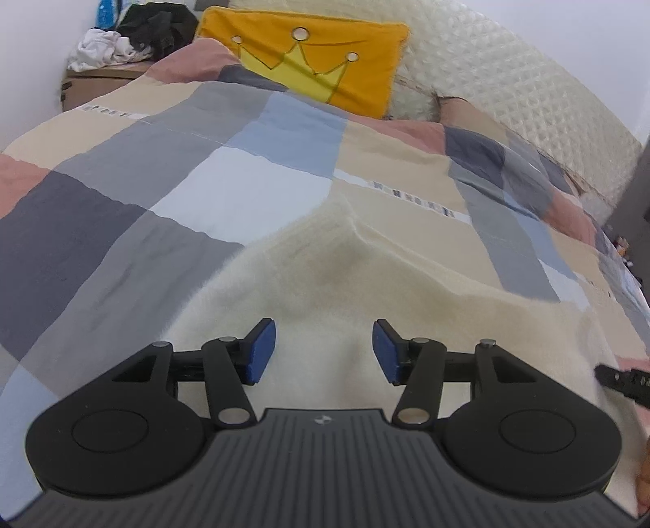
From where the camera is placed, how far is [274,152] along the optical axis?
46.1cm

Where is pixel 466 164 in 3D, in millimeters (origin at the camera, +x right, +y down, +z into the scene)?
(351, -234, 693)

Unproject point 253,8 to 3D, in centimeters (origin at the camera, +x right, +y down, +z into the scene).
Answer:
(-26.7, -90.1, 81.3)

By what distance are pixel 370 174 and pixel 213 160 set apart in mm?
263

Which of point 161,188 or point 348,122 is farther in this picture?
point 348,122

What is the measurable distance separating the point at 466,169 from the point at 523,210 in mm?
199

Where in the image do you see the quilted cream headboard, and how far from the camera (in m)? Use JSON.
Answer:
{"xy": [528, 93], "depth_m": 0.849}

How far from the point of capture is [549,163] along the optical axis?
920 millimetres

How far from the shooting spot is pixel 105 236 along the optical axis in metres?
0.23

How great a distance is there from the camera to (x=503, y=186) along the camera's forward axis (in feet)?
2.29

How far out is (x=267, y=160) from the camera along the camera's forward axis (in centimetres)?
43.3

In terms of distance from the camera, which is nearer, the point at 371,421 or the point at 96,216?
the point at 371,421

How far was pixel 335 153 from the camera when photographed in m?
0.53

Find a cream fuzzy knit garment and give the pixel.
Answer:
(365, 284)

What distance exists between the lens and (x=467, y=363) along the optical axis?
0.09 metres

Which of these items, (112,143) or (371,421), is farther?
(112,143)

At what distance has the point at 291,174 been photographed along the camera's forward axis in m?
0.42

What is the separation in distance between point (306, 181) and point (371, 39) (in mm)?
680

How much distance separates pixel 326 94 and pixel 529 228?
2.143 ft

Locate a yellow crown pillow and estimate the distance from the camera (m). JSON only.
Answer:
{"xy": [313, 64], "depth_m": 0.775}
